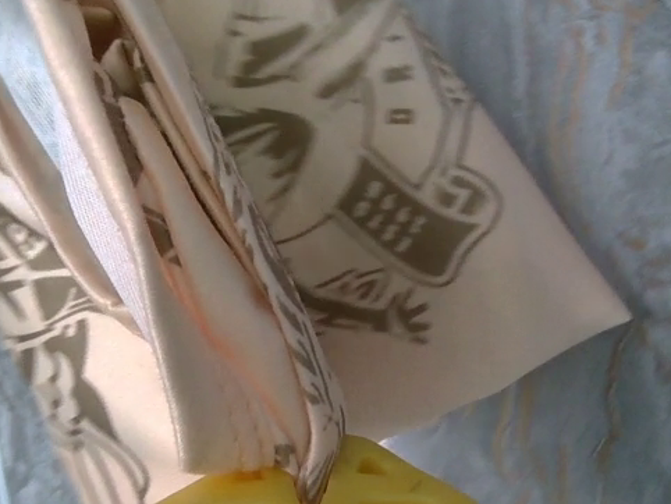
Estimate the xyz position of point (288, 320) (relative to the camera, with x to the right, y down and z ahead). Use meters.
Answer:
(-0.007, 0.011, 0.084)

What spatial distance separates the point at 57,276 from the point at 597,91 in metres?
0.123

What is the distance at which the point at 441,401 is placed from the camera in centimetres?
11.8

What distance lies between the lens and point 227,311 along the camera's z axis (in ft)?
0.261

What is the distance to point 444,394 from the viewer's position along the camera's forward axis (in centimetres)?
11.7

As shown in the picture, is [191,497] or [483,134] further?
[483,134]

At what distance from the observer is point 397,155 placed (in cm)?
11.4

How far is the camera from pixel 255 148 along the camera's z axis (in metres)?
0.117

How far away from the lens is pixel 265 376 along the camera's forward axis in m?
0.080

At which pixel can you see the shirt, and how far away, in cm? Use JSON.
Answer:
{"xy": [398, 215], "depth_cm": 11.4}

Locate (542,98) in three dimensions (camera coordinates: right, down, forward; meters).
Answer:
(0.044, -0.033, 0.119)

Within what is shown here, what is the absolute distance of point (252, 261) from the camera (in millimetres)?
85

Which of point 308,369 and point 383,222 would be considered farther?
point 383,222

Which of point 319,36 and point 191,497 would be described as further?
point 319,36

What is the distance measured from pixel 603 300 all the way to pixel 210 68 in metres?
0.095

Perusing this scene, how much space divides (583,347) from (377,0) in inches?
3.38

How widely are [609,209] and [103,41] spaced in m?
0.101

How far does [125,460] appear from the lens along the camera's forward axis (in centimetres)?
11.8
